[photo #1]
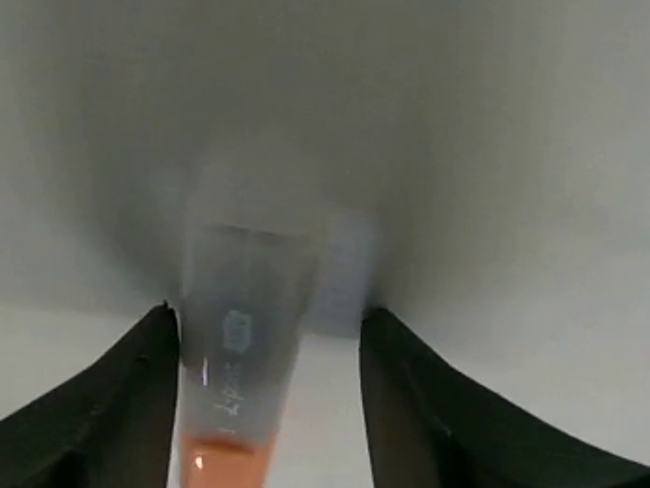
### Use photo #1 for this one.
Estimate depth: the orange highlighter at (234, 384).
The orange highlighter at (234, 384) is at a depth of 152mm.

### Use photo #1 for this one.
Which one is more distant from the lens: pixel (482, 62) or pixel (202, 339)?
Of pixel (482, 62) and pixel (202, 339), the one with the larger depth is pixel (202, 339).

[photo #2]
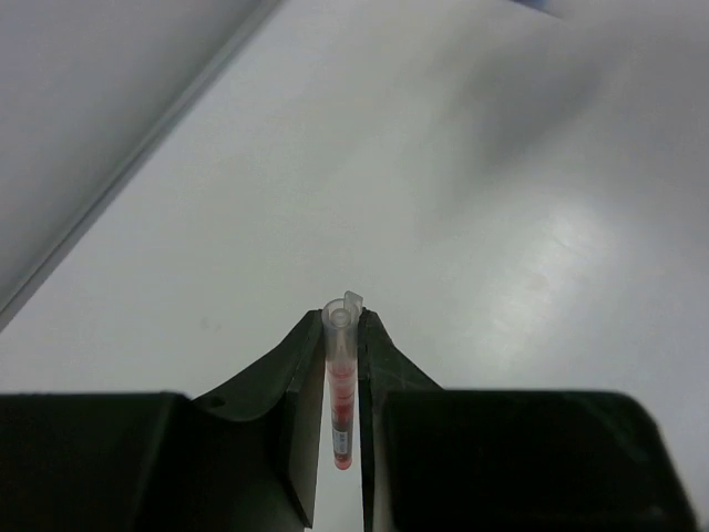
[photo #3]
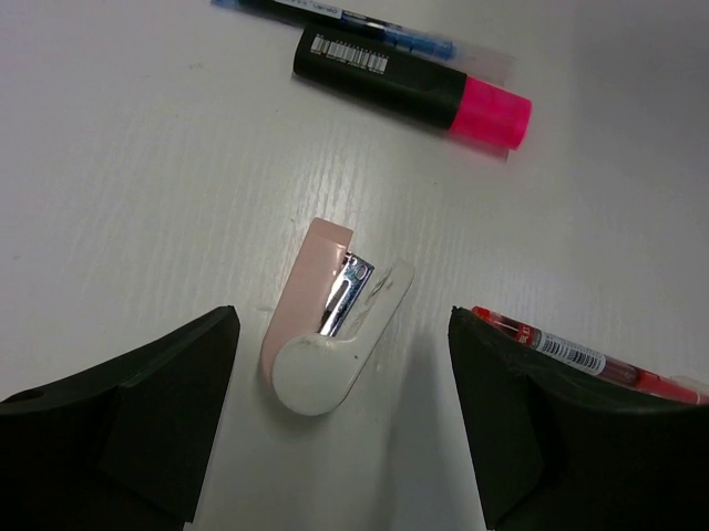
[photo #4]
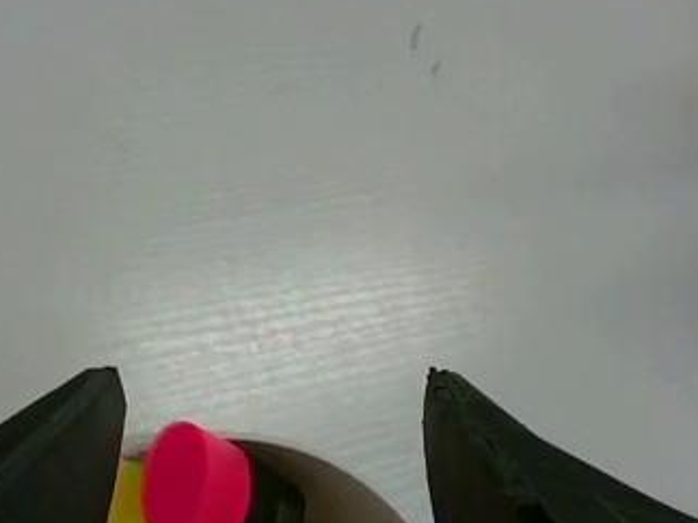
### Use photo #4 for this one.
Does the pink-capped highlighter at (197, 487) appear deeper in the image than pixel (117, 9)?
no

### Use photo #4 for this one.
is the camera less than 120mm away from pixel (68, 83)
no

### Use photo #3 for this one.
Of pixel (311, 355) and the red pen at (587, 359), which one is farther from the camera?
Between the red pen at (587, 359) and pixel (311, 355), the object deeper in the scene is the red pen at (587, 359).

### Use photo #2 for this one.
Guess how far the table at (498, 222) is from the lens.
The camera sees the table at (498, 222) at a depth of 386mm.

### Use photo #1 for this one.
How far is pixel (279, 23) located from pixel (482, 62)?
Taking depth into account, pixel (279, 23) and pixel (482, 62) are 28mm apart.

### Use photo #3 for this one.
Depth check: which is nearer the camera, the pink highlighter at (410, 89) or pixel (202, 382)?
Of the pink highlighter at (410, 89) and pixel (202, 382), the one in front from the camera's view is pixel (202, 382).

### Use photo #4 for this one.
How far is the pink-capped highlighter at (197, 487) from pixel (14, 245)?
Between the pink-capped highlighter at (197, 487) and pixel (14, 245), the distance is 144mm.

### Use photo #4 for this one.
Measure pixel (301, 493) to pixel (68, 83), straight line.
A string stretched from pixel (301, 493) to pixel (68, 83) would measure 170mm.

